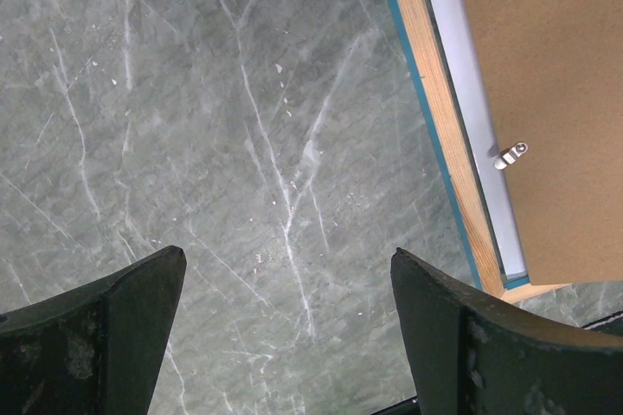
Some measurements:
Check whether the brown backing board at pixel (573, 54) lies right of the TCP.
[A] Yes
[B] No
A
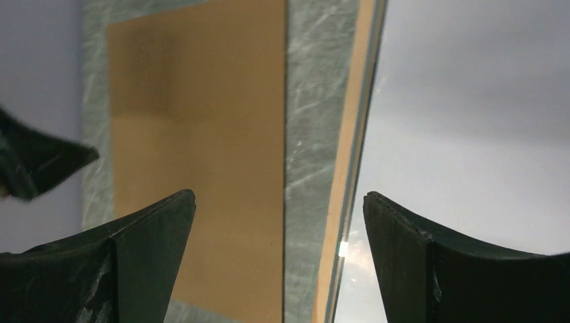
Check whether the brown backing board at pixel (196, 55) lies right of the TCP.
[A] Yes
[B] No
B
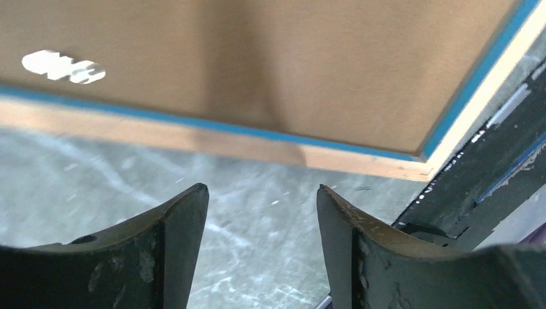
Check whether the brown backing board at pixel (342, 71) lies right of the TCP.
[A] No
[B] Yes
B
